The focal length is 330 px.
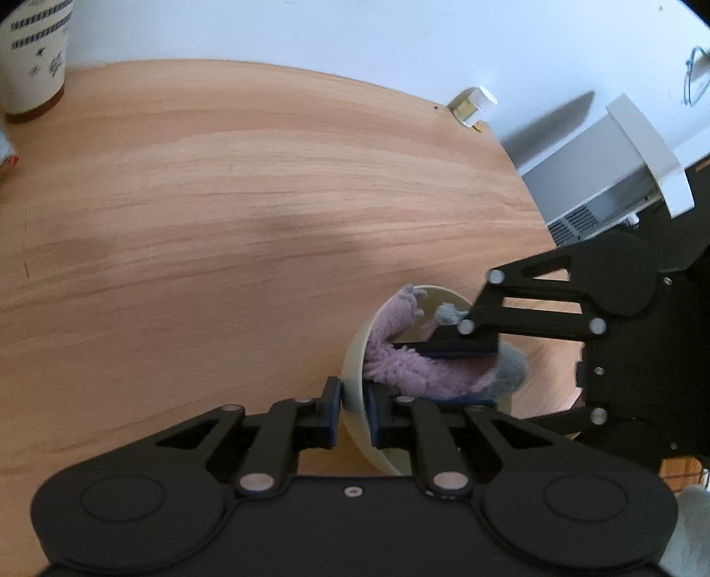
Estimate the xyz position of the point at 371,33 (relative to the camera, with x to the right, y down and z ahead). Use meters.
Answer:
(0.024, -0.300, 0.279)

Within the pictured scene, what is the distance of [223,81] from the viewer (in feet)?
0.799

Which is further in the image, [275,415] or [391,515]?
[275,415]

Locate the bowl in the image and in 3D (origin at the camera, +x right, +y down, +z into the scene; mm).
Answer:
(355, 385), at (2, 35, 128)

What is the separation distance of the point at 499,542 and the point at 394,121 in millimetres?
402

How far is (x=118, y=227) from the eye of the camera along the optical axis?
160mm

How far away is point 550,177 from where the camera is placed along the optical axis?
54.7 centimetres

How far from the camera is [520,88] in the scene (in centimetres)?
42.1

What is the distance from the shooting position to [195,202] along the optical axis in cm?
19.3

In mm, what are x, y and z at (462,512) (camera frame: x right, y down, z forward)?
(20, 39, 48)

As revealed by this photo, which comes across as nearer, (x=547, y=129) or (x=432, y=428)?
(x=432, y=428)

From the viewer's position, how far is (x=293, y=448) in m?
0.073

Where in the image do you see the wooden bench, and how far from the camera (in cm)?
[221, 221], 19.8 cm

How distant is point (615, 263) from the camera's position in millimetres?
111

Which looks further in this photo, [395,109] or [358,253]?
[395,109]

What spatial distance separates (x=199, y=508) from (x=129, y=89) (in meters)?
0.310

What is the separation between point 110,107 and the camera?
0.581 feet

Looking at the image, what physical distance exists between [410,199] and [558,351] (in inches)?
10.89

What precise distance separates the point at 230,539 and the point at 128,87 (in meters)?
0.320
